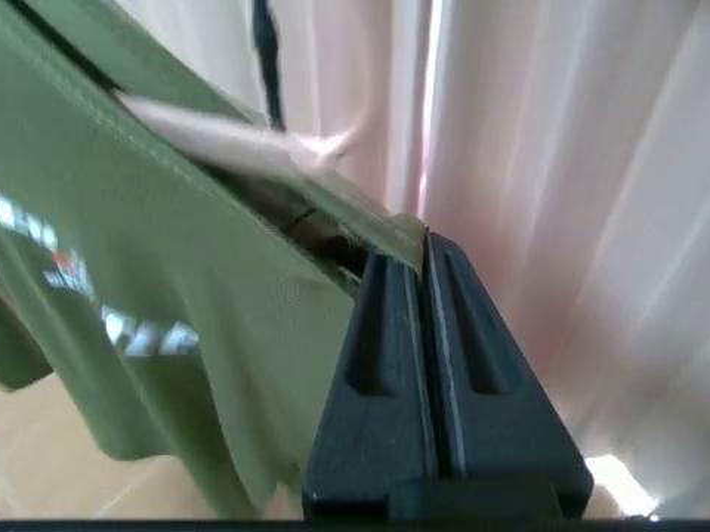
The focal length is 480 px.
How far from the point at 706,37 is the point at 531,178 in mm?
248

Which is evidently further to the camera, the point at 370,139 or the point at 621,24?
the point at 370,139

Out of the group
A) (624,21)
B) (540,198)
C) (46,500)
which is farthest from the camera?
(46,500)

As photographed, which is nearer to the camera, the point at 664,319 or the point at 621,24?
the point at 621,24

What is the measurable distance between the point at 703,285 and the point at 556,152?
0.264 meters

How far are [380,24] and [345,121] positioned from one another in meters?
0.182

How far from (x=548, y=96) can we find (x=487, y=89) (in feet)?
0.256

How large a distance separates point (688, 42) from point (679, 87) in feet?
0.152

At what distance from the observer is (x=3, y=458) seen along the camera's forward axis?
3.450 ft

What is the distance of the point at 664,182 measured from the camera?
547 mm

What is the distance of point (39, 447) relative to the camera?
1063mm

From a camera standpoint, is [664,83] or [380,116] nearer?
[664,83]

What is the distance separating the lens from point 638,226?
59.9 centimetres

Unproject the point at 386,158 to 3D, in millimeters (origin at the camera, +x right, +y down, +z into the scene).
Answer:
(54, -177, 791)

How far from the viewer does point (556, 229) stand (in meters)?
0.674

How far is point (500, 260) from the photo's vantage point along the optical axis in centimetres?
78.4

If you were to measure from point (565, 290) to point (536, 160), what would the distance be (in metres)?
0.233

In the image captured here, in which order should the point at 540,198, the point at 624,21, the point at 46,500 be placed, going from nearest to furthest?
the point at 624,21 < the point at 540,198 < the point at 46,500

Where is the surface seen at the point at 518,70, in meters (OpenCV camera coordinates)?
(0.197, -0.236, 0.563)

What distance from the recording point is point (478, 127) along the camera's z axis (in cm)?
64.3

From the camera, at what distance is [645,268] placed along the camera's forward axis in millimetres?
630

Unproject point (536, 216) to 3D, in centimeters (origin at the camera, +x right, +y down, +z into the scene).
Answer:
(26.4, -7.2, 68.1)

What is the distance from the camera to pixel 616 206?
597 millimetres
